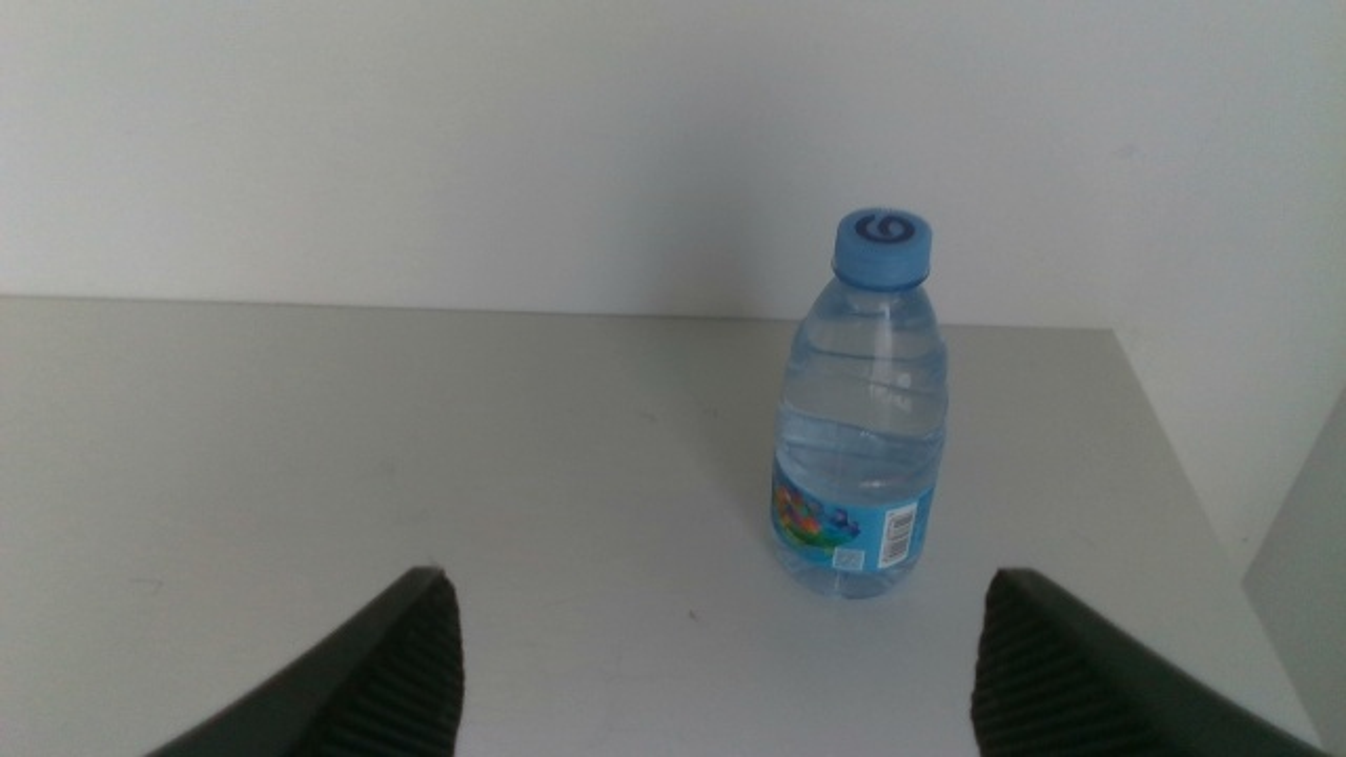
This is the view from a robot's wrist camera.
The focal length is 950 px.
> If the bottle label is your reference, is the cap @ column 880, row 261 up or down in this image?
up
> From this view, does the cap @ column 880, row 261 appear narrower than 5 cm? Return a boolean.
True
